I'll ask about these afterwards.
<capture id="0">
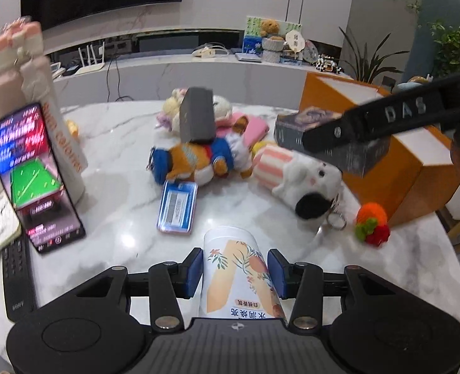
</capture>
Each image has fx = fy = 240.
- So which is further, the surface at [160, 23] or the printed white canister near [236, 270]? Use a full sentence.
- As for the surface at [160, 23] and the printed white canister near [236, 270], the farther away is the surface at [160, 23].
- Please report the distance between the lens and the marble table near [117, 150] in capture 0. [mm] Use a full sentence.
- The camera depth at the marble table near [117, 150] in capture 0 is 344 mm.
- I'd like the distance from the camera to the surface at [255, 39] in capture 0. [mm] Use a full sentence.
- The surface at [255, 39] in capture 0 sits 1306 mm from the camera.
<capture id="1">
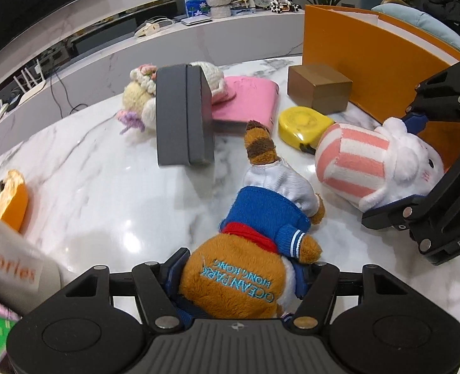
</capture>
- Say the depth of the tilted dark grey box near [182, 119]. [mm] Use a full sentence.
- By my estimate, the tilted dark grey box near [182, 119] is 157 mm from the camera.
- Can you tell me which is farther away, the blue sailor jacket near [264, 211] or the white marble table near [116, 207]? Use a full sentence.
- Measured from the camera, the farther of the blue sailor jacket near [264, 211] and the white marble table near [116, 207] is the white marble table.
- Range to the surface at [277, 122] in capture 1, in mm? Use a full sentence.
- Relative to the camera, the surface at [277, 122] in capture 1 sits at a depth of 256 mm.
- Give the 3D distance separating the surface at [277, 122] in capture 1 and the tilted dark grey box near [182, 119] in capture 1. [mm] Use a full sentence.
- distance from the surface at [277, 122] in capture 1 to the tilted dark grey box near [182, 119] in capture 1 is roughly 133 mm
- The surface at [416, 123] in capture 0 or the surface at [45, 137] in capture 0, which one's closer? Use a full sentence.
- For the surface at [45, 137] in capture 0 versus the surface at [416, 123] in capture 0, closer to the camera is the surface at [416, 123] in capture 0.
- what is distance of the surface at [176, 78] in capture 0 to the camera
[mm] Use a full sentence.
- Measured from the camera, the surface at [176, 78] in capture 0 is 1217 mm away.
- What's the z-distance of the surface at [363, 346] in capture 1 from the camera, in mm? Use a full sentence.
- The camera is separated from the surface at [363, 346] in capture 1 by 42 mm.
